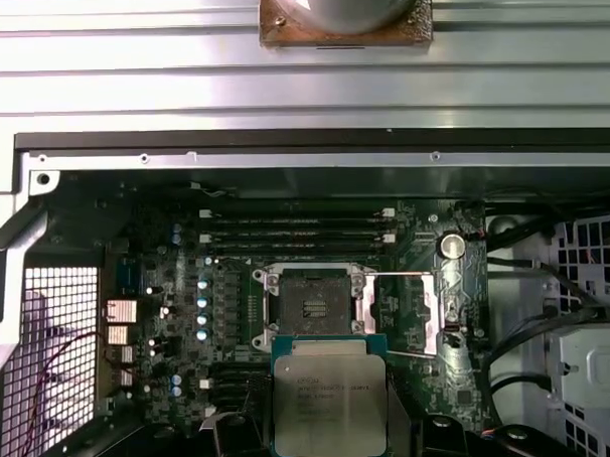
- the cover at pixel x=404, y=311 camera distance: 12.9 in
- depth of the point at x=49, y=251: 9.4 in
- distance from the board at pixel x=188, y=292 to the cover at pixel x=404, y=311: 7.1 in
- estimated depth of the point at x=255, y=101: 14.2 in
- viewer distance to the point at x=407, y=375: 12.7 in
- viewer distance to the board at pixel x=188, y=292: 13.1 in
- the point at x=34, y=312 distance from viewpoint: 9.0 in
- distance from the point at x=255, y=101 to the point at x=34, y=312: 9.3 in
